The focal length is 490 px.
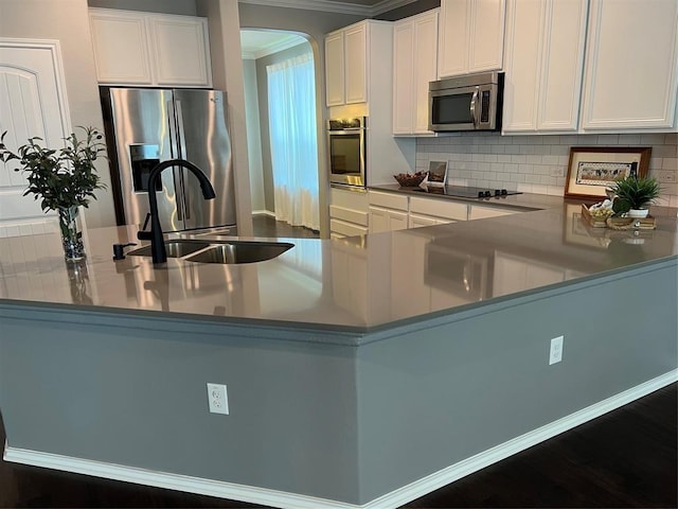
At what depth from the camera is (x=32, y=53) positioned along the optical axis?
3.75m

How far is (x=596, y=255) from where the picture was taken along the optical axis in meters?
2.15

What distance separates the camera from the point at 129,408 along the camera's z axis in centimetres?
186

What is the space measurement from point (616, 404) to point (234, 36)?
157 inches

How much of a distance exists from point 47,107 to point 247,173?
5.50 feet

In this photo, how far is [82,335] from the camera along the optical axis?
1.81 metres

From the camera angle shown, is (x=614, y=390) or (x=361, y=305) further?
(x=614, y=390)

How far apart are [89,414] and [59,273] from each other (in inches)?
22.7

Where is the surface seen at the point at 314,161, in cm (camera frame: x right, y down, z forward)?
(-37, -136, 723)

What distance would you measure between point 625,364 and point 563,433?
1.65 ft

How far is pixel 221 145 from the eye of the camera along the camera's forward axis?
4414mm

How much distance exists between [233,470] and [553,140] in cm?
346

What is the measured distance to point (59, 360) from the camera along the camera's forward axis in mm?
1873

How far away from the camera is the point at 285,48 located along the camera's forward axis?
788 cm

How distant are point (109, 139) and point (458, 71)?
3049 mm

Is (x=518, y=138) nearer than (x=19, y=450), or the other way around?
(x=19, y=450)

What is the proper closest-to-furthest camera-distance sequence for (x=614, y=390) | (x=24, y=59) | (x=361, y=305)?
(x=361, y=305)
(x=614, y=390)
(x=24, y=59)

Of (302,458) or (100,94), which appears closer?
(302,458)

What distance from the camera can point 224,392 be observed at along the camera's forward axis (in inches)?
68.3

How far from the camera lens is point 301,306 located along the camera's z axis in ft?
5.17

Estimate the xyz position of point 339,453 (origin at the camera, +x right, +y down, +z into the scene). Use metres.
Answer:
(0.00, 0.68, 1.68)

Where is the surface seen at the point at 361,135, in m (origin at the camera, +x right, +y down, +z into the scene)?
(0.24, -1.25, 5.14)

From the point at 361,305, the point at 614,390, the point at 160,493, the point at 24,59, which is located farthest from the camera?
the point at 24,59
